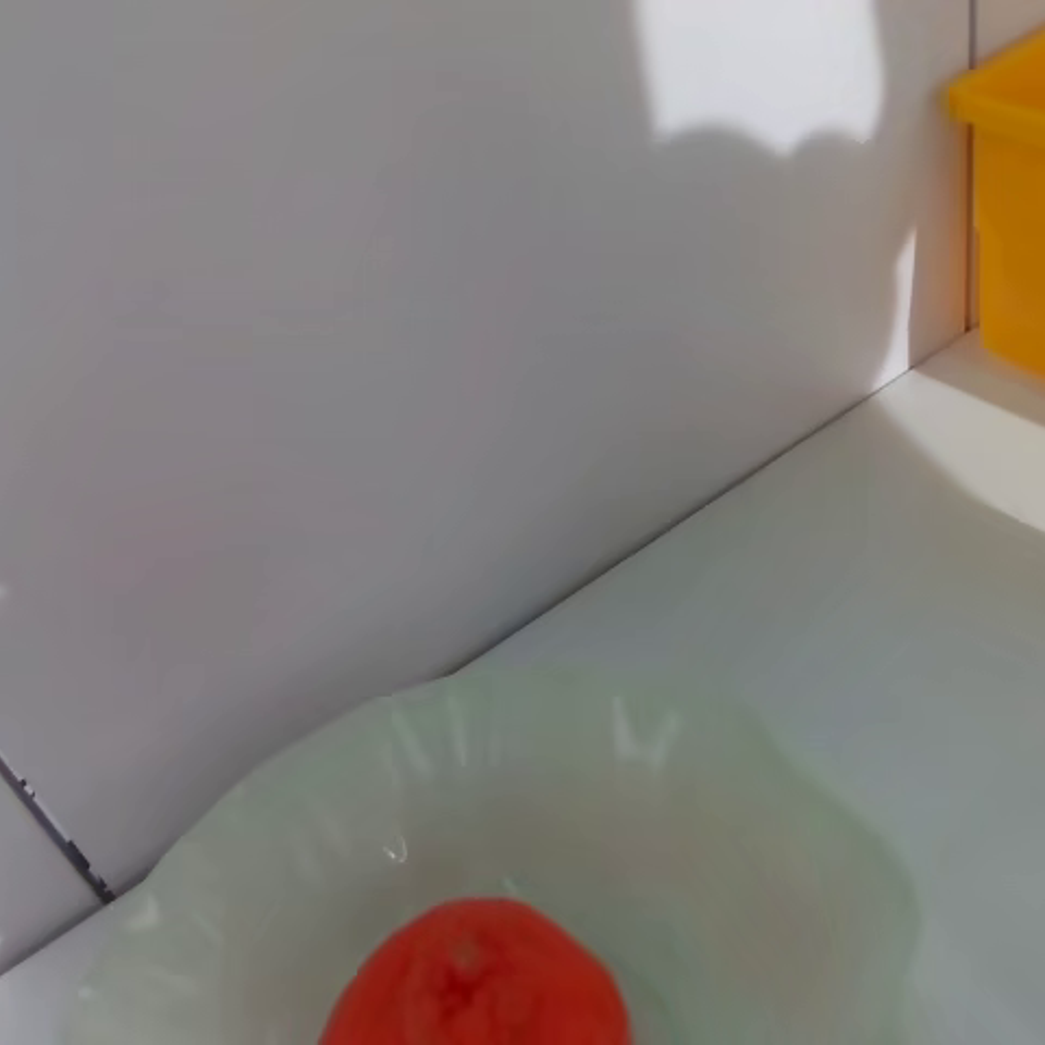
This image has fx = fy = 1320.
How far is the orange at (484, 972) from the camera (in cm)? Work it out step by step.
Physical span ~ 6.3 cm
Edge pixels: (358, 972), (608, 972)
Span in pixels = 608 - 358 = 250 px
Distance = focal length * physical span / span in pixels = 1320 * 6.3 / 250 = 33.3 cm
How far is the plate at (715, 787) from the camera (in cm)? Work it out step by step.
Physical span ~ 20.5 cm
Edge pixels: (170, 855), (891, 855)
Span in pixels = 891 - 170 = 721 px
Distance = focal length * physical span / span in pixels = 1320 * 20.5 / 721 = 37.5 cm
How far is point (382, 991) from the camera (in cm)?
32.1
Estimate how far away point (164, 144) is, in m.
0.322
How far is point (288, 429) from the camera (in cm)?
38.1
